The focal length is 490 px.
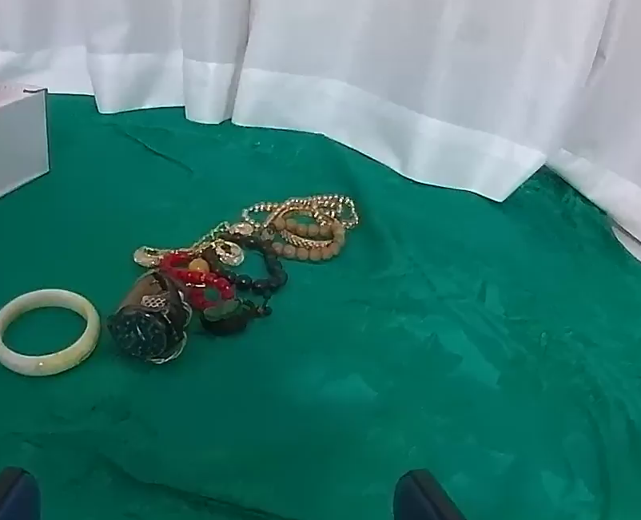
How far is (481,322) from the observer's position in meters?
0.374

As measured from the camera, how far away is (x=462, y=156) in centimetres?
59.0

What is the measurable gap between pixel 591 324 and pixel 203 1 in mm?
560

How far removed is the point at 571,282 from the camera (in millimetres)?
472

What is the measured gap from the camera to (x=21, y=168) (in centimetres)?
39.5

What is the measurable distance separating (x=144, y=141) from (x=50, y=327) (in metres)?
0.291

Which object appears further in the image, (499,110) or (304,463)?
(499,110)

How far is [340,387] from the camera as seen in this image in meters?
0.288

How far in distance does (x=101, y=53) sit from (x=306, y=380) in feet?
1.782

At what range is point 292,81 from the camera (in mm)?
599

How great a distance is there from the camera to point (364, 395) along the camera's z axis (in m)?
0.285

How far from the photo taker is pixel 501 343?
35.9 cm

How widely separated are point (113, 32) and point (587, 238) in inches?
26.25

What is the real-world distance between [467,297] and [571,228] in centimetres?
29.9

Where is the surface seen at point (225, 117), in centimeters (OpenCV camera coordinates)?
(-11.5, -18.7, 61.5)

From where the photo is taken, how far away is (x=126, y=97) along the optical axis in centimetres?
59.8

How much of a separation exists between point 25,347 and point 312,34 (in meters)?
0.487

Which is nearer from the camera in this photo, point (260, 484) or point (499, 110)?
point (260, 484)

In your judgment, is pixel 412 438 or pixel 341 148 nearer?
pixel 412 438

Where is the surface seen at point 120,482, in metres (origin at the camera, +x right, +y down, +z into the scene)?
(-0.093, 0.105, 0.204)

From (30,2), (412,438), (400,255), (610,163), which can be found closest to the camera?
(412,438)

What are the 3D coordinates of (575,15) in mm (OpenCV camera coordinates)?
(319, -299, 487)

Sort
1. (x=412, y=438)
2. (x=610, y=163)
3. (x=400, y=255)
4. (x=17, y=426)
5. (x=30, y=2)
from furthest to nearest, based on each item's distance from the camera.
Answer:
(x=610, y=163)
(x=30, y=2)
(x=400, y=255)
(x=412, y=438)
(x=17, y=426)
